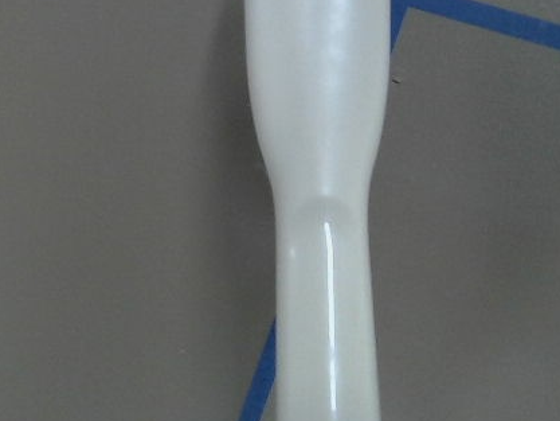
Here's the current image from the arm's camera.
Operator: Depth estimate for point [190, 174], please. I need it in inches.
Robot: Roughly 12.2 inches from the viewpoint.
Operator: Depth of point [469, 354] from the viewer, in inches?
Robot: That's 11.3 inches.
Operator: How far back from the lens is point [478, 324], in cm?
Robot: That's 28.6 centimetres.
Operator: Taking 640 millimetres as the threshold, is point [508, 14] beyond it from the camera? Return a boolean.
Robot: False
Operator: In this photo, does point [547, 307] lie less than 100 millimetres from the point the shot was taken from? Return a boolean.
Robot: False
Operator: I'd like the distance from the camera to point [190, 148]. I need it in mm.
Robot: I'd estimate 308 millimetres.
